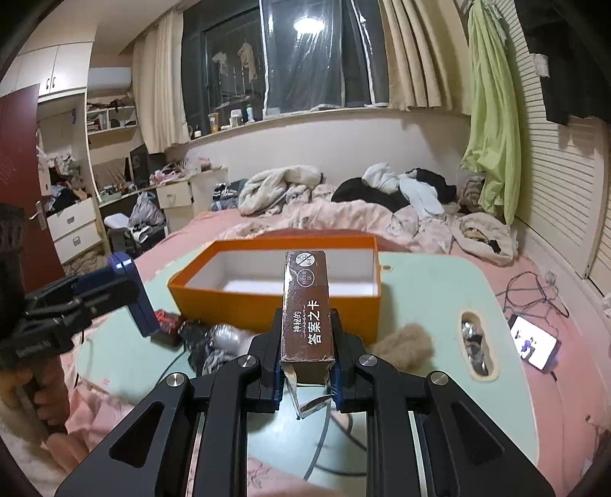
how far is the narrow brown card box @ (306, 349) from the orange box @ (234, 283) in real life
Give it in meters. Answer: 0.296 meters or so.
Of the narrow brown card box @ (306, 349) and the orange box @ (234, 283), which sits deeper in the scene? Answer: The orange box, it's more distant.
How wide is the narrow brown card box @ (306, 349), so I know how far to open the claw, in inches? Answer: Probably around 0.7 inches.
